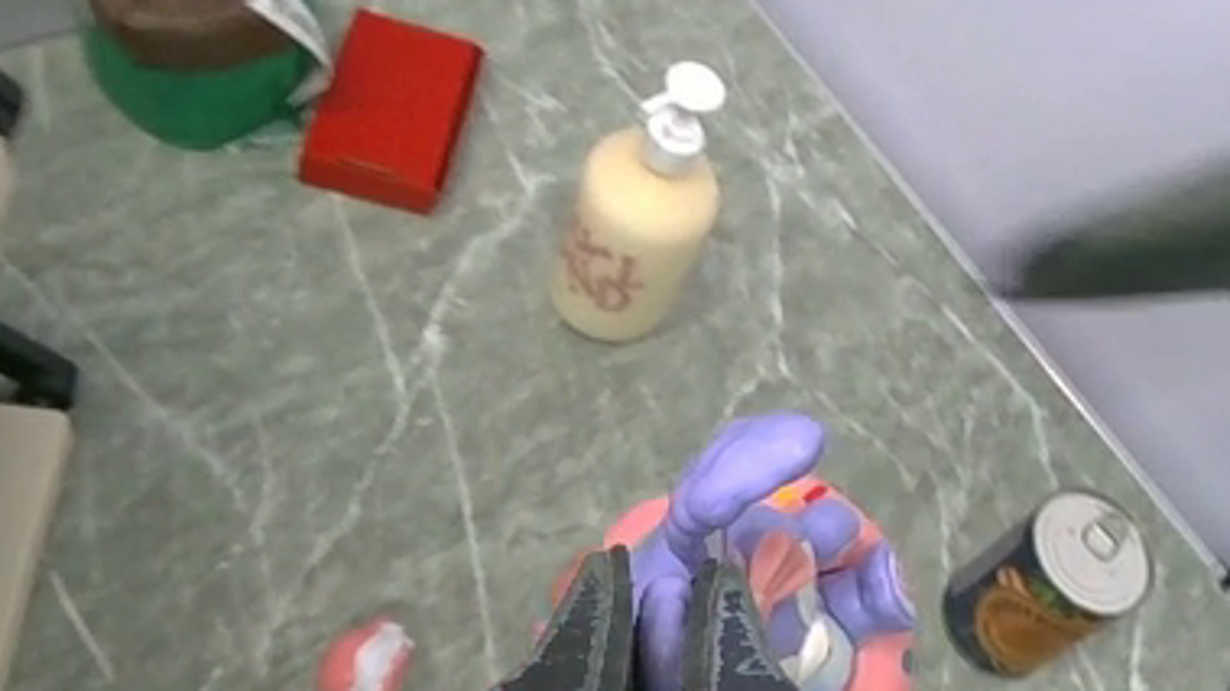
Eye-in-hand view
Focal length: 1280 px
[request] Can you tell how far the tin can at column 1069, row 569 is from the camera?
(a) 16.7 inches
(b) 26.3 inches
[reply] b
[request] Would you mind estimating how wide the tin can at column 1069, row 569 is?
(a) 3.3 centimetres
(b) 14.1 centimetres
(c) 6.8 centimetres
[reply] c
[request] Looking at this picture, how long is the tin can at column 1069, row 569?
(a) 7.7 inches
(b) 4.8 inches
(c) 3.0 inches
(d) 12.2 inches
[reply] b
